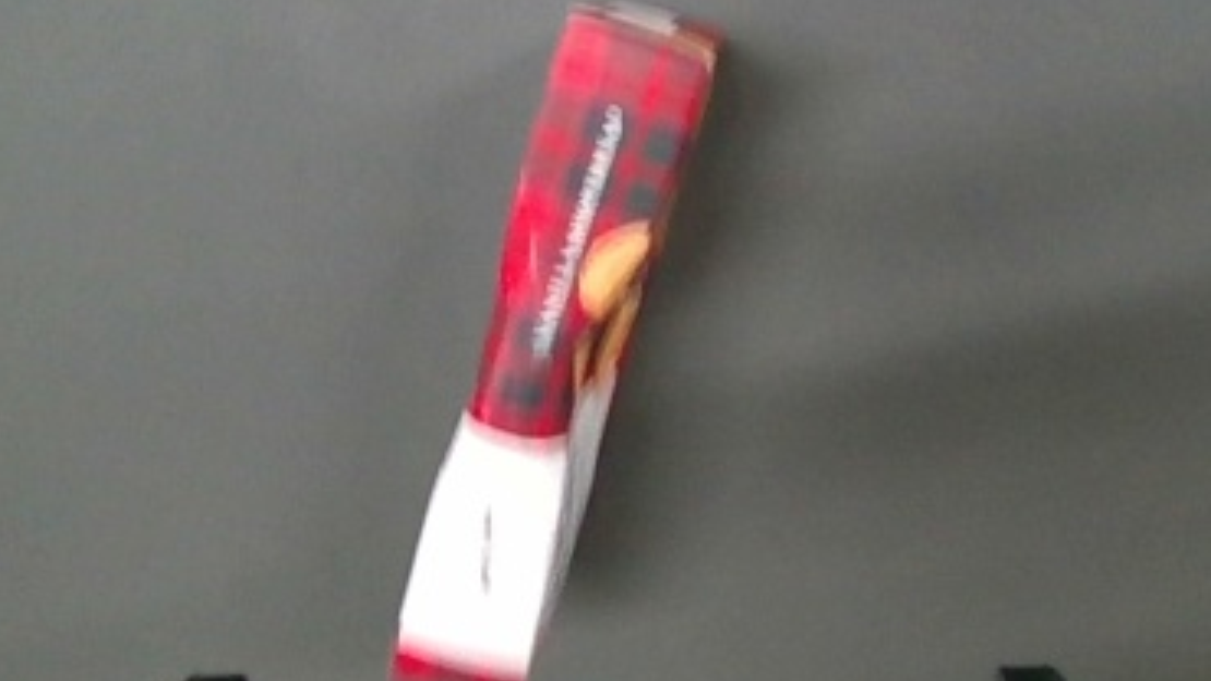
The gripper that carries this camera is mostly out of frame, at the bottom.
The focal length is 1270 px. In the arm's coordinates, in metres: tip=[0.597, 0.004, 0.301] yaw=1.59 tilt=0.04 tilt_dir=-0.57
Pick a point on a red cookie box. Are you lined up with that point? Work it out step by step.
Red cookie box: pixel (574, 342)
Where the gripper would land: (690, 255)
Gap right in the image ≈ -0.027 m
Gap up in the image ≈ -0.002 m
Image right, in the arm's axes = (cos(yaw), sin(yaw)) = (cos(1.59), sin(1.59)) = (-0.019, 1.000)
Image up, in the arm's axes = (-sin(yaw), cos(yaw)) = (-1.000, -0.019)
Move = gap right × image right + gap up × image up = -0.027 × (-0.019, 1.000) + (-0.002) × (-1.000, -0.019) = (0.003, -0.027) m
New position = tip + move = (0.597, 0.004) + (0.003, -0.027) = (0.600, -0.023) m
Length of the move = √(0.003² + (-0.027)²) = 0.027 m
Lined up (within 0.02 m)? 0.027 ≥ 0.02, so no
